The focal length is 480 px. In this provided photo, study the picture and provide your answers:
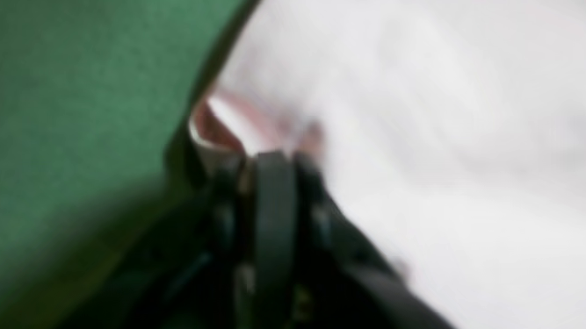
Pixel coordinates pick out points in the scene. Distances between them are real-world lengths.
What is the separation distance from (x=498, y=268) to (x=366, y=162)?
0.206ft

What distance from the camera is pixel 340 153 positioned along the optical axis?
137mm

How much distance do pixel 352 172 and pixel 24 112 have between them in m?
0.089

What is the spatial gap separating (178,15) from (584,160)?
141mm

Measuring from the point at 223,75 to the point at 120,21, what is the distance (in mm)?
30

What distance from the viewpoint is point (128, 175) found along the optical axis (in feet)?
0.423

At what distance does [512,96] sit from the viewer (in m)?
0.160

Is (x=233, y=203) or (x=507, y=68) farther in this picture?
(x=507, y=68)

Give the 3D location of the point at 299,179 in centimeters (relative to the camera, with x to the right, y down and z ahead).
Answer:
(0.1, 0.3, 10.5)

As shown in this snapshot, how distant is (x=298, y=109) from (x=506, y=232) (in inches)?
3.30

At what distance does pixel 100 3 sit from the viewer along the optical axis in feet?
0.397

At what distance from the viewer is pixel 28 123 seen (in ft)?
0.388

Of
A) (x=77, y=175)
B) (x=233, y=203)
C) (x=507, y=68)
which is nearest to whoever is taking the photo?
(x=233, y=203)

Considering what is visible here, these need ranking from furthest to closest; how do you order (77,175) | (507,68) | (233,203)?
(507,68) → (77,175) → (233,203)

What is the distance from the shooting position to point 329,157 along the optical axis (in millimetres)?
136

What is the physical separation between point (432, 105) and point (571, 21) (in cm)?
6.4

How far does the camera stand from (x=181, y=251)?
0.083 metres

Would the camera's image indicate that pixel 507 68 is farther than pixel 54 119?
Yes

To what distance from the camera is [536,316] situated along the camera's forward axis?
0.168m

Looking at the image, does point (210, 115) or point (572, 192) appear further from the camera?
point (572, 192)

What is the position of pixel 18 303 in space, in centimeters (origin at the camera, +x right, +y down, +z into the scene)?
(-7.5, 3.8, 12.2)

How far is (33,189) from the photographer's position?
0.120 meters

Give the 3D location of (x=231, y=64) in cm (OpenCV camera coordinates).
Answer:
(-1.7, -2.7, 13.4)
